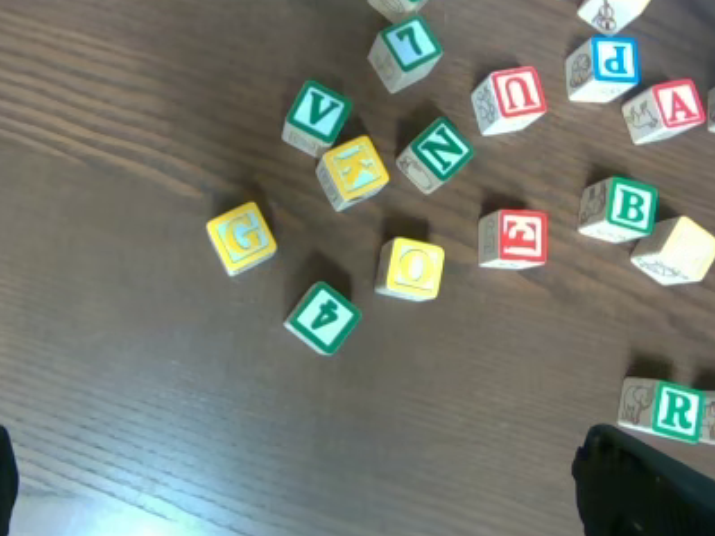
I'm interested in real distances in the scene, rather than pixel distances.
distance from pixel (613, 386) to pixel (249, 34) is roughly 0.317 meters
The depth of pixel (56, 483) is 0.306 meters.
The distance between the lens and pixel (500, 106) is 0.356 meters.
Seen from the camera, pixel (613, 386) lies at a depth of 0.382 meters.
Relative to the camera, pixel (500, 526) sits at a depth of 0.356 meters.
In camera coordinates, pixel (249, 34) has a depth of 0.360 meters.
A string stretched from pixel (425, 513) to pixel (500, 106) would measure 0.243 meters.
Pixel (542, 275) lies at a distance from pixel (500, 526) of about 0.153 meters.
